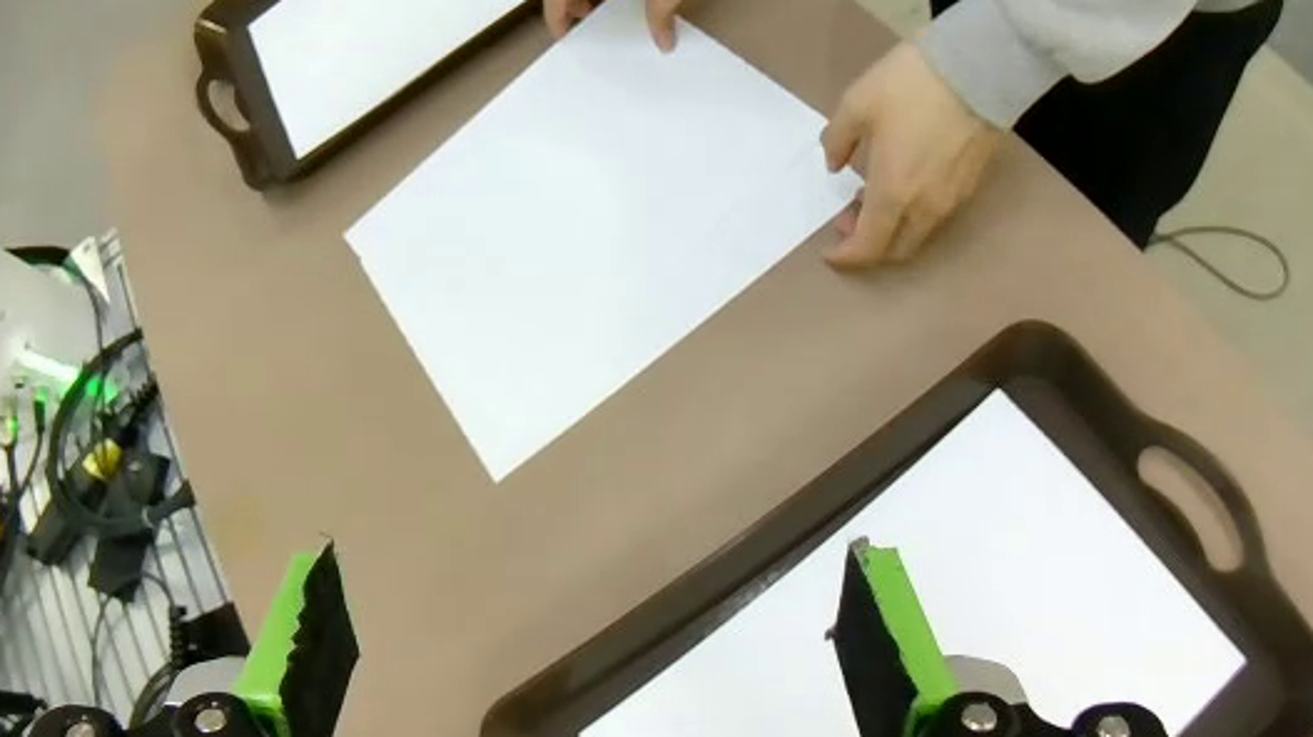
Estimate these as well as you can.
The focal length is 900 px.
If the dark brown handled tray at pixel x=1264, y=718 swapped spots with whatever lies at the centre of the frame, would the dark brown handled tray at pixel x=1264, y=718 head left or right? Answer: Left
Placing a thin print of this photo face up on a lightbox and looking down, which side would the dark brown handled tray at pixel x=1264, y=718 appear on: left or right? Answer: Right
